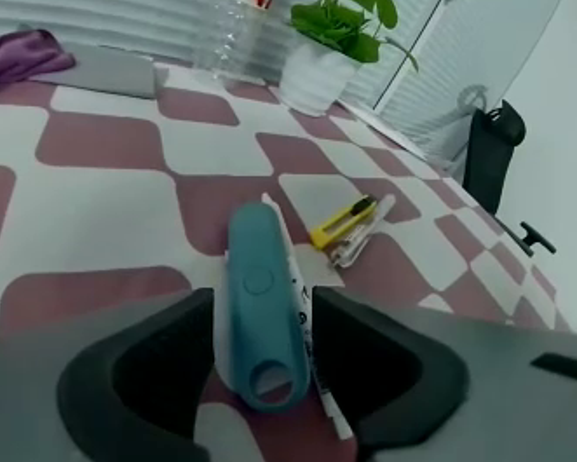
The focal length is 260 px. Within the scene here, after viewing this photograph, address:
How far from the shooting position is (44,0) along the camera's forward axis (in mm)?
152

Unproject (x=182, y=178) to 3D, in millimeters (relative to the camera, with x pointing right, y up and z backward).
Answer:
(-72, 33, -166)

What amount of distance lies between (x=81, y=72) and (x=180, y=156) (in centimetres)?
14.7

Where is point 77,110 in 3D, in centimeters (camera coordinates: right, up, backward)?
(-16.6, 8.6, -15.3)

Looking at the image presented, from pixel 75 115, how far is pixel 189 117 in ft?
0.325

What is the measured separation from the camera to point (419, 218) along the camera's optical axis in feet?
0.931

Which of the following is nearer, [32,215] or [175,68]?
[32,215]

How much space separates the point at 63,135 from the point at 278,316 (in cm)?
17.8

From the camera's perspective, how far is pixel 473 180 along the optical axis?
1.098m

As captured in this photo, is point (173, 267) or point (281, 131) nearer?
point (173, 267)

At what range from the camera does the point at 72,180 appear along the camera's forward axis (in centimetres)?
12.2

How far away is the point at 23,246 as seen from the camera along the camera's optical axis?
3.56 inches

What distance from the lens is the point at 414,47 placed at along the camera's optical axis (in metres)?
0.499

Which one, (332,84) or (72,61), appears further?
(332,84)

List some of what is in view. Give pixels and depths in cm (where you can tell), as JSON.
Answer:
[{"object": "teal pen-shaped case", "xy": [258, 300], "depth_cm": 11.3}, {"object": "yellow utility knife", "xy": [347, 224], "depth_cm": 20.6}, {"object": "thin white pen", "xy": [305, 312]}]

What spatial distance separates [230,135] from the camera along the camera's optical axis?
22.6 centimetres

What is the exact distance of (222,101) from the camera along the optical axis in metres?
0.263

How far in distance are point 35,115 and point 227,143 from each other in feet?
0.517
